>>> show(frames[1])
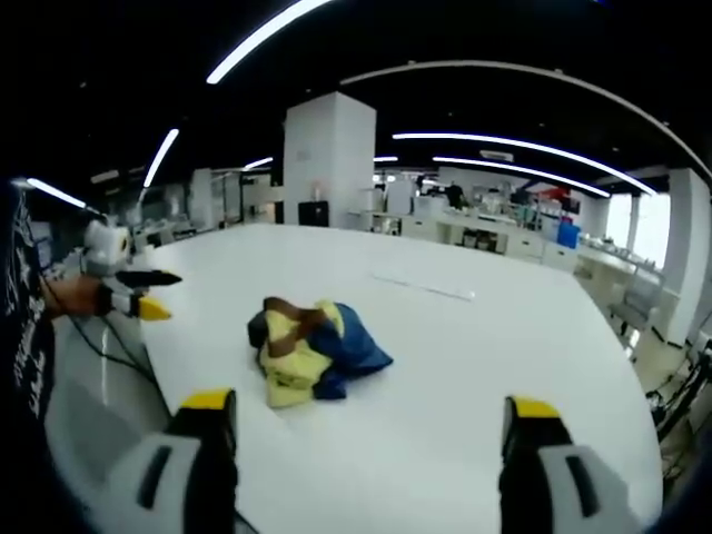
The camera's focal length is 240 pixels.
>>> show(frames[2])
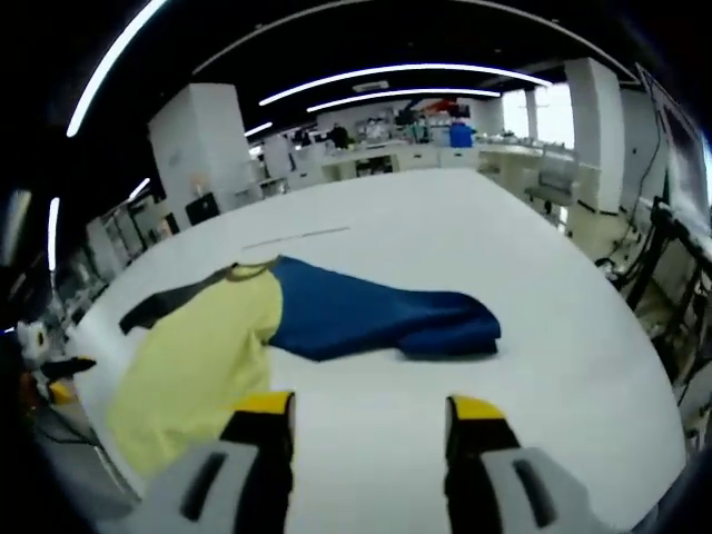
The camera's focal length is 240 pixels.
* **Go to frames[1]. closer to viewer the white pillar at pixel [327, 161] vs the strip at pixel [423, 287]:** the strip
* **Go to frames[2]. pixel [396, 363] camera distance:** 20.8 centimetres
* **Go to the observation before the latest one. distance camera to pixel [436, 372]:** 31.0 centimetres
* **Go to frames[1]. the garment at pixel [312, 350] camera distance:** 28.5 centimetres
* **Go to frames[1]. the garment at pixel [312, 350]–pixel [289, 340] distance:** 4.0 centimetres
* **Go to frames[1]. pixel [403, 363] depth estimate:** 32.9 centimetres
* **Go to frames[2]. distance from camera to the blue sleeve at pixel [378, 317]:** 24.9 centimetres
